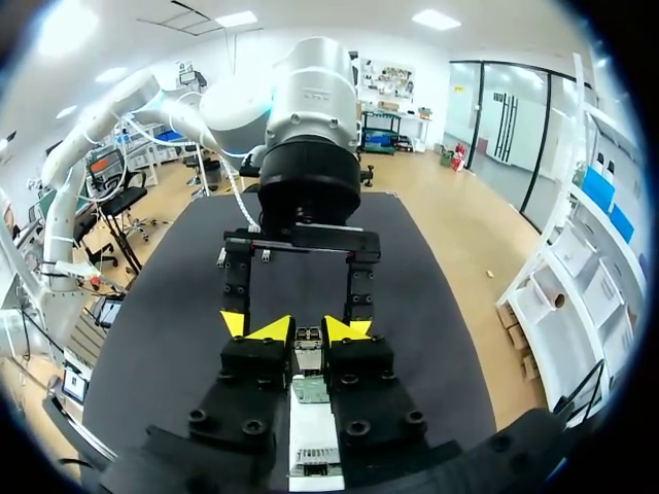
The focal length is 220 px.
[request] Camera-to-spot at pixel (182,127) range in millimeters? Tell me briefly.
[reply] The camera is 323 mm from the spot at pixel (182,127).
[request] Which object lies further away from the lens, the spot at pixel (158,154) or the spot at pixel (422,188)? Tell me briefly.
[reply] The spot at pixel (158,154), by depth.
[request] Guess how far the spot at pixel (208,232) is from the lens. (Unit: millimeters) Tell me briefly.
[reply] The camera is 505 mm from the spot at pixel (208,232).
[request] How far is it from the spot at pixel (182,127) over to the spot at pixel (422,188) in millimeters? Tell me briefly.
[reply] 2650 mm
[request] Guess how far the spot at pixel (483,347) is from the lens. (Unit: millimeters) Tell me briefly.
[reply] 877 mm or so.
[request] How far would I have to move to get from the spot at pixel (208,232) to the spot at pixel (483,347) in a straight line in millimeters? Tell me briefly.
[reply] Around 1469 mm, point to point.
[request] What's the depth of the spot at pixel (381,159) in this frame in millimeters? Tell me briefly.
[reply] That's 3205 mm.
